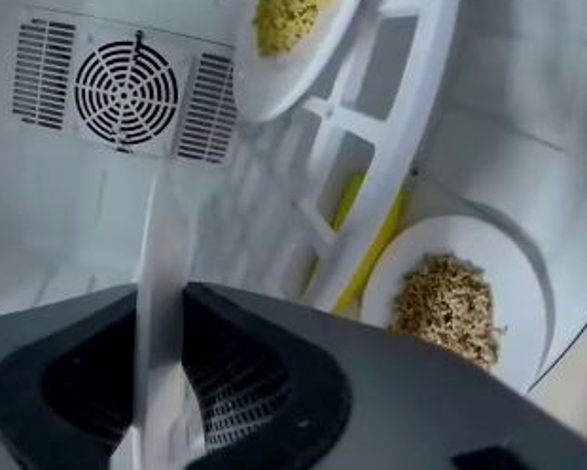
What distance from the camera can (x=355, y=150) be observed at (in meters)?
0.25

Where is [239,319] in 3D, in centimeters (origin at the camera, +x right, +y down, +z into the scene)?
(-1.6, 2.7, 9.2)

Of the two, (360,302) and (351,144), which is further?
(360,302)

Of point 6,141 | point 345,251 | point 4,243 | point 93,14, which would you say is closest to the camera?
point 345,251

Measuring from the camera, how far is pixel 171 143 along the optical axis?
198 millimetres

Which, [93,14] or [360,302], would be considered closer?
[93,14]

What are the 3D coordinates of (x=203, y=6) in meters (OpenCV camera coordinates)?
(-0.052, -0.160, 0.154)

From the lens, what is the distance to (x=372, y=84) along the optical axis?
0.22 m

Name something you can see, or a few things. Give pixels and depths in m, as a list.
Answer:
- plate [277,63]: 0.111 m

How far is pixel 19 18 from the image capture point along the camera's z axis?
98mm

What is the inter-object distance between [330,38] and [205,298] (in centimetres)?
9.3

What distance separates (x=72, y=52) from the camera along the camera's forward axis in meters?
0.13

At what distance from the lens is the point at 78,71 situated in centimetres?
13.9

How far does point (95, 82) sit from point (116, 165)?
0.07 m

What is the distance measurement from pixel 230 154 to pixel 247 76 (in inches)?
3.42

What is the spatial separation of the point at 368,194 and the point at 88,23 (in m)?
0.21

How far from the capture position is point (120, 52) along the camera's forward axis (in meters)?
0.14

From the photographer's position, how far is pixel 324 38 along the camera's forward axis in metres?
0.07
